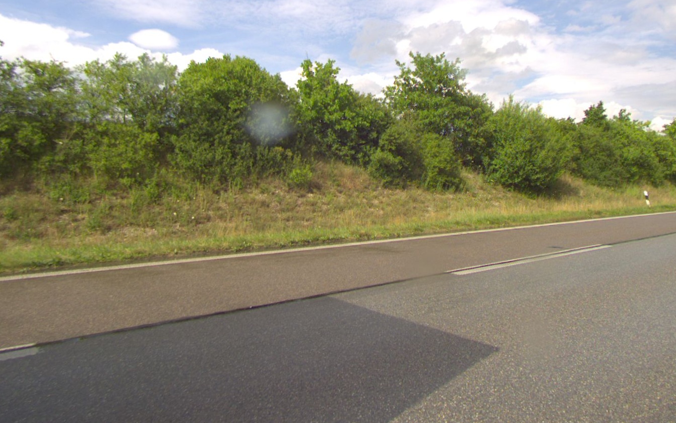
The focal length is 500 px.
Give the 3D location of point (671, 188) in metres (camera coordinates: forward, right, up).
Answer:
(45.73, 29.83, 2.03)

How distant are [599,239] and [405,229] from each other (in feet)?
15.7

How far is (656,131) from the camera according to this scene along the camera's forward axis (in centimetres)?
4942

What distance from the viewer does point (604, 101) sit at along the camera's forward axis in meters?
43.4

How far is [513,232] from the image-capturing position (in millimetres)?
14091

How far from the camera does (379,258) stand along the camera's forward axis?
9.22 metres

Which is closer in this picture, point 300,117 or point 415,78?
point 300,117

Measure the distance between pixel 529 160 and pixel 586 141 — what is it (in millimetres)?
13890

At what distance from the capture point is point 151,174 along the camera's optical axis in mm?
16154

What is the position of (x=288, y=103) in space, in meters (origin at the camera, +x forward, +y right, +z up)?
(20.94, -2.11, 4.42)

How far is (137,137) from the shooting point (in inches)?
630

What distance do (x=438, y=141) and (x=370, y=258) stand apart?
1794cm

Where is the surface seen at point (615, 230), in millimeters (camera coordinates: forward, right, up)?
(14795, 7998, -525)

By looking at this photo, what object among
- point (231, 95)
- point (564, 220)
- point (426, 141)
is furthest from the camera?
point (426, 141)

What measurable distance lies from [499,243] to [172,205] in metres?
9.83

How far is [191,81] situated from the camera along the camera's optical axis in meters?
20.3

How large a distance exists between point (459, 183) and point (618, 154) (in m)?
19.8

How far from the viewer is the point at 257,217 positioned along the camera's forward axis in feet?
54.4

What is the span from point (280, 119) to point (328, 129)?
335 centimetres

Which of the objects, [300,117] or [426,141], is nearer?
[300,117]

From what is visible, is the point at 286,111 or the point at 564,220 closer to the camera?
the point at 564,220

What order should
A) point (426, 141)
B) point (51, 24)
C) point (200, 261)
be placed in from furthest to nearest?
point (426, 141)
point (200, 261)
point (51, 24)

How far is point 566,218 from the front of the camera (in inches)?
750
